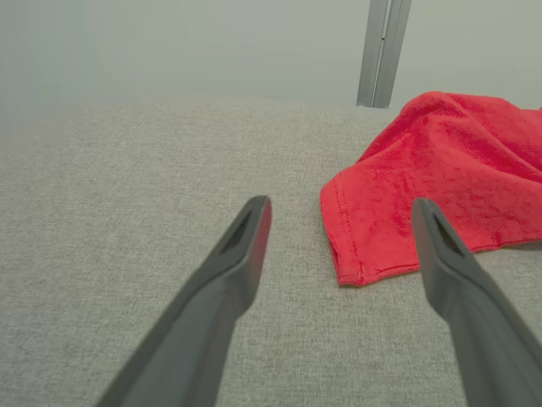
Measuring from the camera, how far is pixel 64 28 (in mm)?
720

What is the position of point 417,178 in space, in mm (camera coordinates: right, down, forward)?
(104, -18, 238)

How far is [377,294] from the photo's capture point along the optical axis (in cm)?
20.4

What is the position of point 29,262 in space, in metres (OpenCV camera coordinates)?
(-0.145, 0.035, 0.236)

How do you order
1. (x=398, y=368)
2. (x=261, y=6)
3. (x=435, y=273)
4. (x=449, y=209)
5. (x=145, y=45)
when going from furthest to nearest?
(x=145, y=45)
(x=261, y=6)
(x=449, y=209)
(x=398, y=368)
(x=435, y=273)

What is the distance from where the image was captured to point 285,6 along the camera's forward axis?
63.7cm

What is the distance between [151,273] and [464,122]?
23.7cm

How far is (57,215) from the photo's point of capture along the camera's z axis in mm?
268

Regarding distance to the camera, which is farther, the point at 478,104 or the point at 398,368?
the point at 478,104

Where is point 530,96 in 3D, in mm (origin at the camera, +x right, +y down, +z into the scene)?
(548, -227, 662)

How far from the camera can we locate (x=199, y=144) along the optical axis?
336 millimetres

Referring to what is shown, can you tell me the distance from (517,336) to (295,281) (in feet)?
0.526

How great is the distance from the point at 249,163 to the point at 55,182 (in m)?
0.150

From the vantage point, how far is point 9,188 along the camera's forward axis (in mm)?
298

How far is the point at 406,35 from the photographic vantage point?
2.078ft

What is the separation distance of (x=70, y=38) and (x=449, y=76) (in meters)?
0.755

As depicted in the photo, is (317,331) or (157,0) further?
(157,0)

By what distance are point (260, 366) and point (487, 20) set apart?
719mm

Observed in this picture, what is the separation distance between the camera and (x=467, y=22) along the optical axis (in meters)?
0.599

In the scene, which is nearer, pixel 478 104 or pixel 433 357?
pixel 433 357

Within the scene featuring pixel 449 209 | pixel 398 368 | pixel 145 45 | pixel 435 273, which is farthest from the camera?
pixel 145 45

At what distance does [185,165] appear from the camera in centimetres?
30.9

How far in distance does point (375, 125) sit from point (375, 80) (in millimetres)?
376
